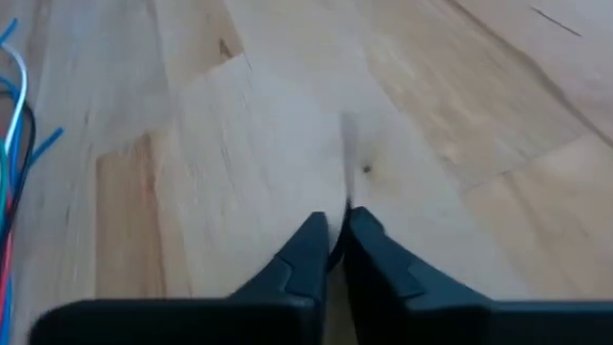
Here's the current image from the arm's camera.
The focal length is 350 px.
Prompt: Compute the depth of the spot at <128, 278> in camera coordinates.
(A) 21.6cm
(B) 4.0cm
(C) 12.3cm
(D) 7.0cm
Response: (C) 12.3cm

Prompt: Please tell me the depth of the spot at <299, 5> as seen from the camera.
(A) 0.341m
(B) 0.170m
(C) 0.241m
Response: (B) 0.170m

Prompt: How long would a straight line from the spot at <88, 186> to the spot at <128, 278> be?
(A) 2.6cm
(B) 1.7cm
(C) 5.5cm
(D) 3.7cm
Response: (C) 5.5cm

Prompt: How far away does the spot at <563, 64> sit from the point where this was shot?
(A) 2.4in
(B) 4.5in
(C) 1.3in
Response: (B) 4.5in

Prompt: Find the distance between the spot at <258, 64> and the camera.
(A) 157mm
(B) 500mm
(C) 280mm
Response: (A) 157mm

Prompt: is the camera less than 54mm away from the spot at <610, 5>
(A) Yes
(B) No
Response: (B) No

